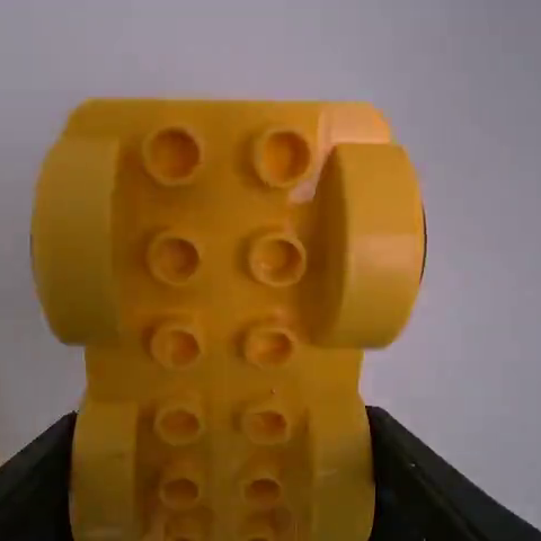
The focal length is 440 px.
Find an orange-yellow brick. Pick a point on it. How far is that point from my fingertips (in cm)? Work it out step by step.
Where the fingertips would meet: at (223, 434), depth ≈ 9.5 cm
Orange-yellow brick: at (225, 247), depth ≈ 7.0 cm
Ahead = object depth - fingertip depth = 7.0 - 9.5 = -2.5 cm
Right of the fingertips ≈ 0.0 cm
Down from the fingertips ≈ -3.9 cm
Total distance = √(ahead² + right² + down²) = √((-2.5)² + 0.0² + (-3.9)²) = 4.6 cm
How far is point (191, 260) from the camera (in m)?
0.069
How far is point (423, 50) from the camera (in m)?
0.258
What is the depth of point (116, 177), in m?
0.064
